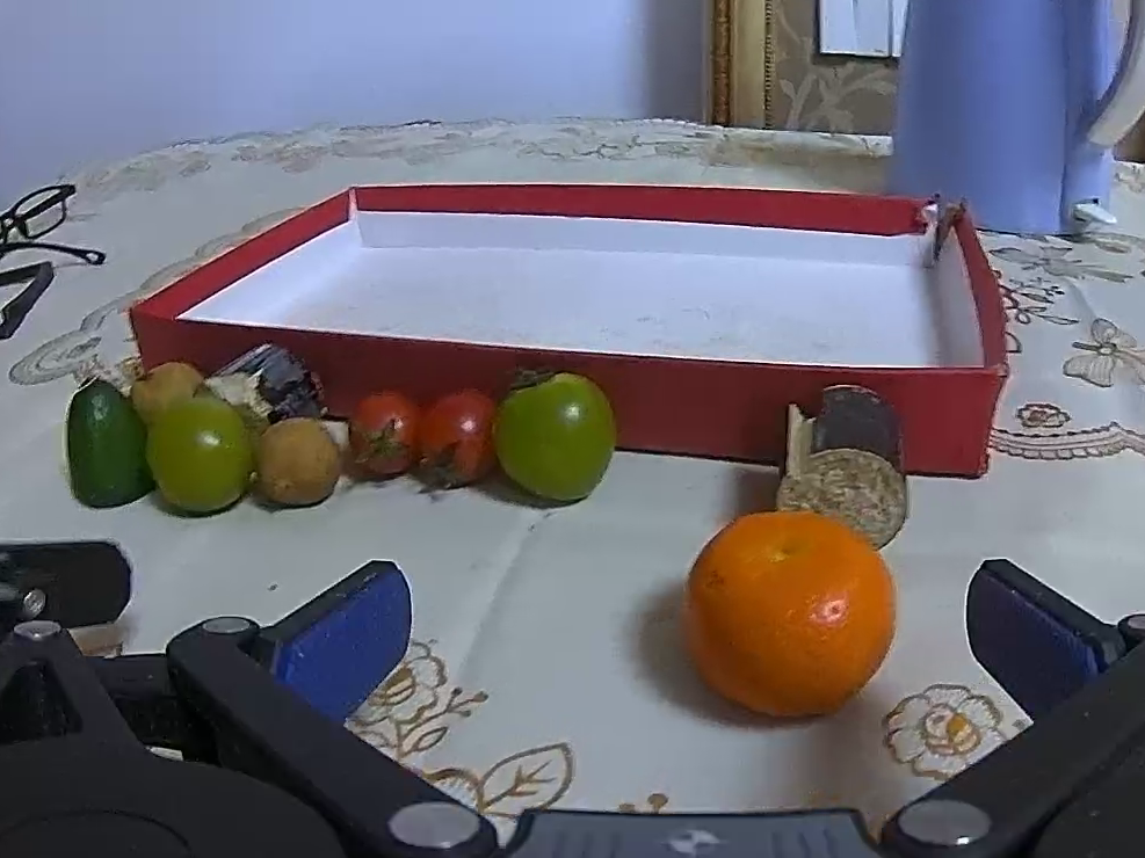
Question: If a flashlight at the orange @ [788, 612] were aimed straight at the blue kettle, which way across the photo would its beam point, right or left?
Answer: Right

Question: Would the orange @ [788, 612] need a longer hook than the blue kettle to pull it in to the camera?
Answer: No

Question: Would the orange @ [788, 612] be cut away before the middle if you cropped the photo bit by bit from its left side?
Answer: No

Question: If the two objects were slid sideways until they lined up along the camera's line of sight, which would be blocked from view, the blue kettle or the orange @ [788, 612]?
Answer: The blue kettle

Question: If pixels are streamed from the bottom row upward, does the blue kettle arrive after the orange @ [788, 612]?
Answer: Yes

